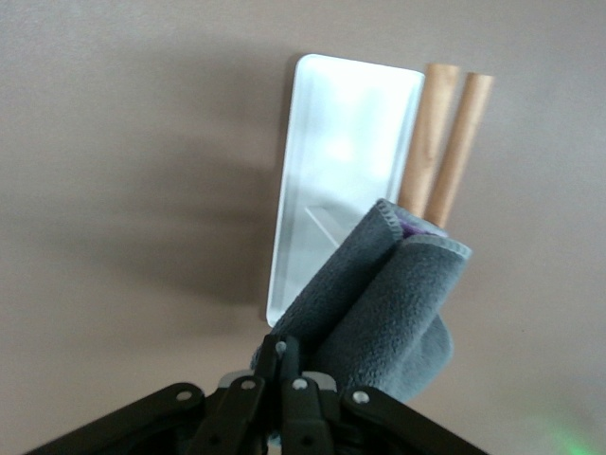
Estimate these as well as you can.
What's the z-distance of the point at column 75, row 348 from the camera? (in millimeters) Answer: About 306 mm.
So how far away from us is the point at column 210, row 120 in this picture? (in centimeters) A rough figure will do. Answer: About 26 cm.
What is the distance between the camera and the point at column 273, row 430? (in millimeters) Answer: About 125 mm.
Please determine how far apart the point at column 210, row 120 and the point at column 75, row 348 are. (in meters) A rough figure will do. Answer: About 0.22 m.
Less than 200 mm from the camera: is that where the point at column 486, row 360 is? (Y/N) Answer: N.
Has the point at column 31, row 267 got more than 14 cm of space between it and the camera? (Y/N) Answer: Y.
